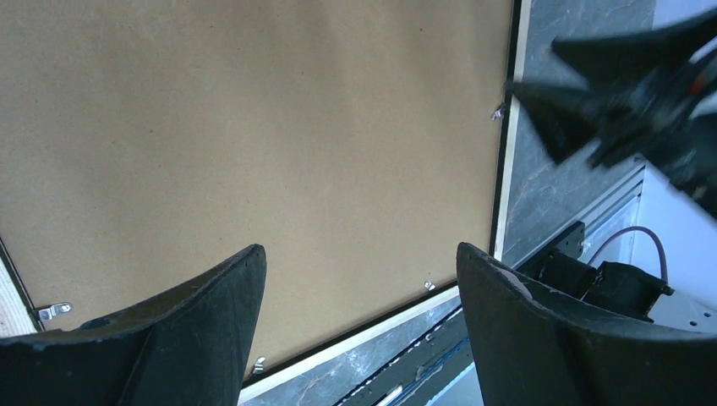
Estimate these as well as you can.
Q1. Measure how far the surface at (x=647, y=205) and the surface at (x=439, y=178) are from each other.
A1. 56 centimeters

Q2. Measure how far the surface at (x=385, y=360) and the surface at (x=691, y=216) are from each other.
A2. 62 centimeters

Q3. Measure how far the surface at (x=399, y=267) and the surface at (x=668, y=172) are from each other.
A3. 24 centimeters

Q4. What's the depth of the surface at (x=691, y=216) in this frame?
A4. 64 centimeters

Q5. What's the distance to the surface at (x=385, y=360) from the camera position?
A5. 42 centimeters

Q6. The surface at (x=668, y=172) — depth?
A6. 23 centimeters

